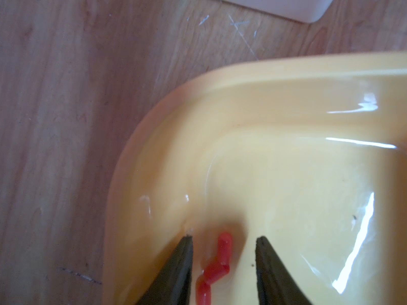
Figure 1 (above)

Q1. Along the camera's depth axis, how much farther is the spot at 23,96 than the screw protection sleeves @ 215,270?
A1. Something like 2.2 in.

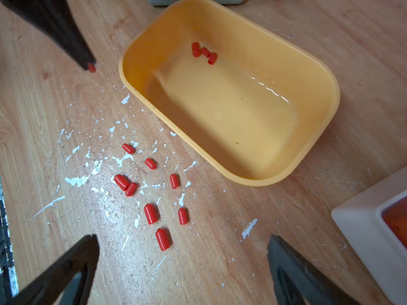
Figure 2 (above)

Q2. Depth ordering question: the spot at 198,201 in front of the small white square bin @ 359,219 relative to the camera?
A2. no

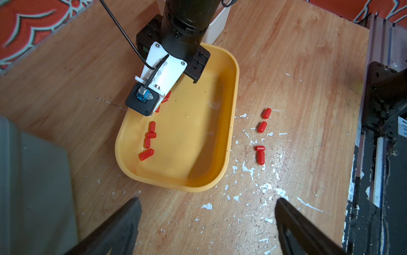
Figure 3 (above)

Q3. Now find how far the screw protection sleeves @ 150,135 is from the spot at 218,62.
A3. Straight line: 7.7 in.

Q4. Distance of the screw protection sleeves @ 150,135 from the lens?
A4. 10.6 in or so.

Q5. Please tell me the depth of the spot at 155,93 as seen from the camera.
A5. I'd say 7.0 in.

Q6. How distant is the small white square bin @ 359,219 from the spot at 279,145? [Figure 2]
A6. Just about 4.2 in.

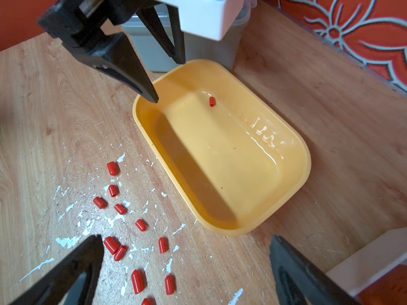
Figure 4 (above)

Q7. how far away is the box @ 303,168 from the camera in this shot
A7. It's about 8.7 in away.

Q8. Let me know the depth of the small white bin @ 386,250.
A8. Maybe 7.7 in.

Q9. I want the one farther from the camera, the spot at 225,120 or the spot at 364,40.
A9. I'd go with the spot at 364,40.

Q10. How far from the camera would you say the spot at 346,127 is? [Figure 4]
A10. 12.4 in or so.

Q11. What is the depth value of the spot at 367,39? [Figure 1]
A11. Approximately 3.5 in.

